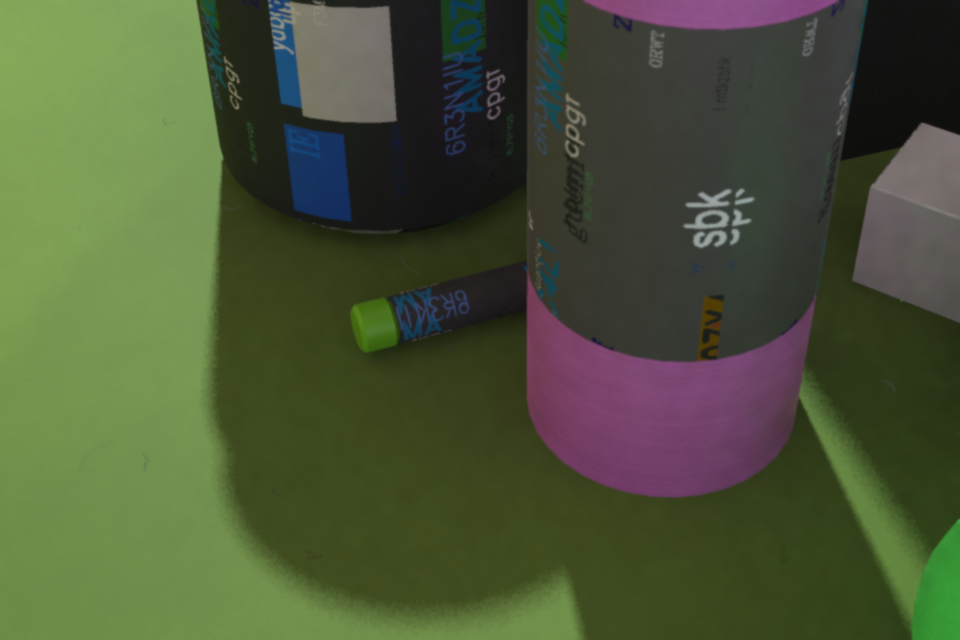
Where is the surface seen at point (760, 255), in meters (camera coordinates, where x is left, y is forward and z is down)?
(-0.051, 0.290, -0.012)

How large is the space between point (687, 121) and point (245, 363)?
0.456 feet

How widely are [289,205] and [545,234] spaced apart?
0.105 m

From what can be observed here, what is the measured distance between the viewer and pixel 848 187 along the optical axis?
0.407 metres

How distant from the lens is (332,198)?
0.383 metres

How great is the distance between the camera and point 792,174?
0.280 metres

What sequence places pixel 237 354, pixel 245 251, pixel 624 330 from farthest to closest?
pixel 245 251, pixel 237 354, pixel 624 330

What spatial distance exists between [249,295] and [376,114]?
0.180ft

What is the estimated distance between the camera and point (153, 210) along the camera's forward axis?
0.405 m

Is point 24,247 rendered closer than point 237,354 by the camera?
No

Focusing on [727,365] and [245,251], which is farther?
[245,251]

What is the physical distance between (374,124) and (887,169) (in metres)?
0.119

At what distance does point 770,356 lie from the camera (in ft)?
1.023

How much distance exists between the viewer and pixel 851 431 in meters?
0.345

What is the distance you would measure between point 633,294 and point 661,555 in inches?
2.33

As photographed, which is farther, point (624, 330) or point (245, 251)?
point (245, 251)

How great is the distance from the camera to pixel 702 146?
269 mm

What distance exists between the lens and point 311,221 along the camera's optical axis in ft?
1.282

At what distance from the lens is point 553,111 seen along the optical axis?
282mm

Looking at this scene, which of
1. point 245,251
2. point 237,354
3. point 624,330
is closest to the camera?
point 624,330

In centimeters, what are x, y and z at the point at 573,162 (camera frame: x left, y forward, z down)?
(-1.7, 28.4, -2.8)

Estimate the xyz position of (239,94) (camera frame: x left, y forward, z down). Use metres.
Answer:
(0.057, 0.377, -0.054)

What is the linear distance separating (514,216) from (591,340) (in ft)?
0.320
